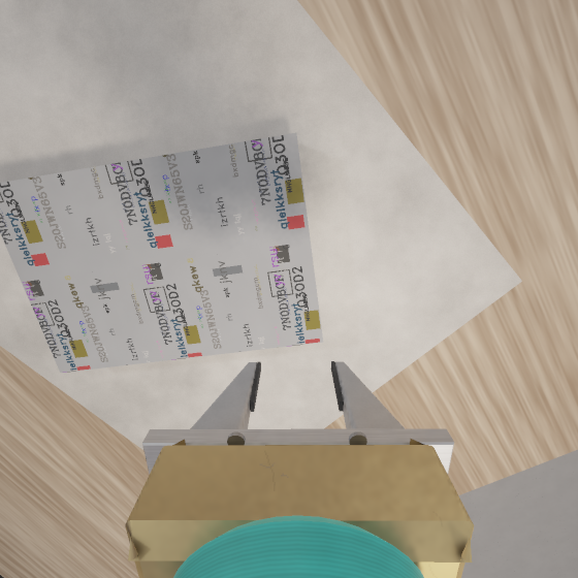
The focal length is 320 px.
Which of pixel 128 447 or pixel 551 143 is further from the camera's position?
pixel 128 447

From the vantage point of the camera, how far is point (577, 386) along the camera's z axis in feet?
0.98

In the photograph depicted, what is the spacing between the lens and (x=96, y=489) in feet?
1.18

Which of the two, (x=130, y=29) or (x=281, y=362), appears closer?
(x=130, y=29)

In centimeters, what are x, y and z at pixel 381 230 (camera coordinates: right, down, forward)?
(7.4, -4.7, 25.8)

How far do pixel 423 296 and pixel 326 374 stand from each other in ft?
0.37

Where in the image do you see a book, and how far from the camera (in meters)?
[167,255], 0.238 meters

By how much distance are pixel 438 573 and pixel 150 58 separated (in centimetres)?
29.9

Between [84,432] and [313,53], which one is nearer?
[313,53]

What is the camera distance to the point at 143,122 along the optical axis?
23.8 centimetres

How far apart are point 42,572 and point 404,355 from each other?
528 millimetres

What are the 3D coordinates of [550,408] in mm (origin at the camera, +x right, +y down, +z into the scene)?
(250, 114, 307)

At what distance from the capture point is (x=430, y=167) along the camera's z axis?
0.24 metres

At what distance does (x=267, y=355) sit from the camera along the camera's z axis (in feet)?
0.98

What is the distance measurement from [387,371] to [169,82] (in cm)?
29.4

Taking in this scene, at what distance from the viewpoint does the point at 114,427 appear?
0.33 metres

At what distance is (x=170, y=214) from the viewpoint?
9.00 inches

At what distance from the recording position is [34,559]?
40.2 cm
